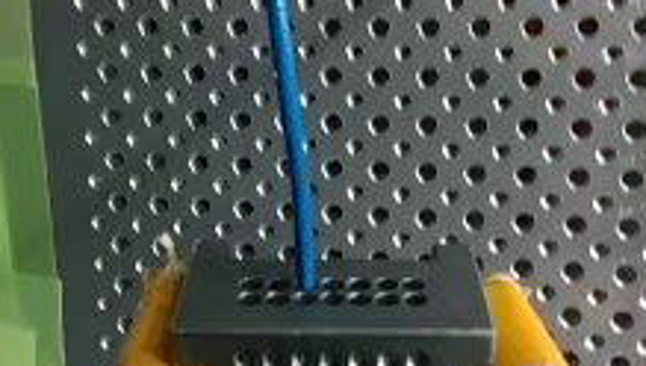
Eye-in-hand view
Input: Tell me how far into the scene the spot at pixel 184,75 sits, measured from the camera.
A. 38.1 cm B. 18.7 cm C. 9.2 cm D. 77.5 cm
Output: A
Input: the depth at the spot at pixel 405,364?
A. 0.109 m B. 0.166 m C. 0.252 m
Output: A
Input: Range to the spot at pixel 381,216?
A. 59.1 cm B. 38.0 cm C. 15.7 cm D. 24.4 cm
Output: B
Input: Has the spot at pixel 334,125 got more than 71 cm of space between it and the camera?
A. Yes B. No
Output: B
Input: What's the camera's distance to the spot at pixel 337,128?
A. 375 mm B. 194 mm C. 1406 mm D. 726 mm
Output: A
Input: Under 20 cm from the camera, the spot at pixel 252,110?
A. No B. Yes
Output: A
